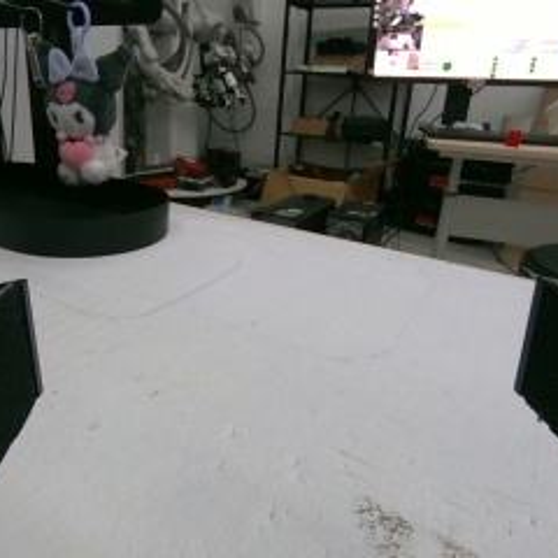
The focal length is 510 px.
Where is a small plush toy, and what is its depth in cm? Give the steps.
Position in the image: (84, 77)
Edge pixels: (72, 185), (89, 55)
Apparent span = sqrt((89 - 72)^2 + (185 - 55)^2) = 131 px
Real span ≈ 11.5 cm
Depth = focal length * real span / apparent span = 510 * 11.5 / 131 = 44.8 cm
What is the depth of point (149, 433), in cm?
20.1
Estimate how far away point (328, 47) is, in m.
2.83
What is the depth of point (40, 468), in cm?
18.1
